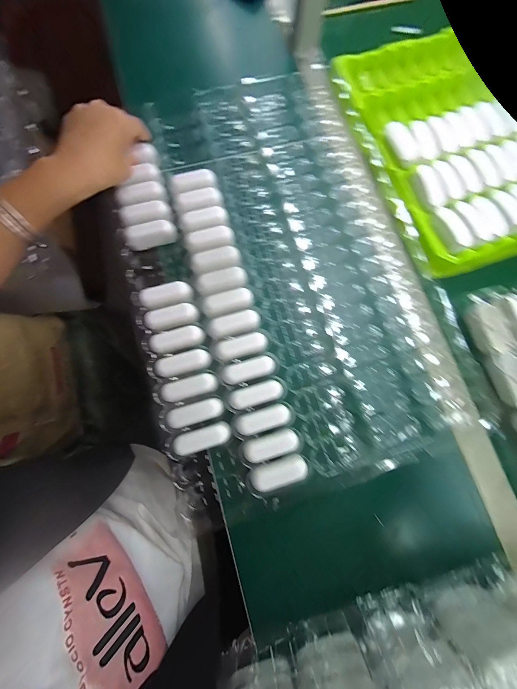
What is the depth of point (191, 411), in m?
0.299
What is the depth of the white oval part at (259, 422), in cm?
31.4
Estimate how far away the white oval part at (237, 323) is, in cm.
33.3
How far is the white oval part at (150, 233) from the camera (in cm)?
36.1
